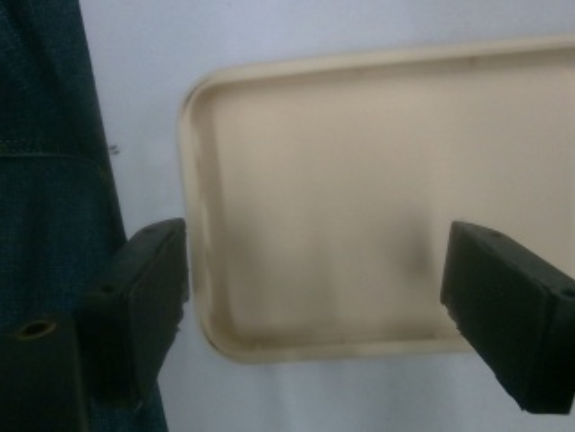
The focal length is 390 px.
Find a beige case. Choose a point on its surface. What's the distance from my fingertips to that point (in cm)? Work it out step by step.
Where the fingertips would meet: at (311, 238), depth ≈ 11.2 cm
Beige case: at (351, 150), depth ≈ 11.6 cm
Forward = object depth - fingertip depth = 11.6 - 11.2 = 0.4 cm
Right of the fingertips ≈ 1.2 cm
Down from the fingertips ≈ -2.6 cm
Distance = √(forward² + right² + down²) = √(0.4² + 1.2² + (-2.6)²) = 2.9 cm
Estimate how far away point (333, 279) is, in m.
0.121
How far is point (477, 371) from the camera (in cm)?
12.1
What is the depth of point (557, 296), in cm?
6.2
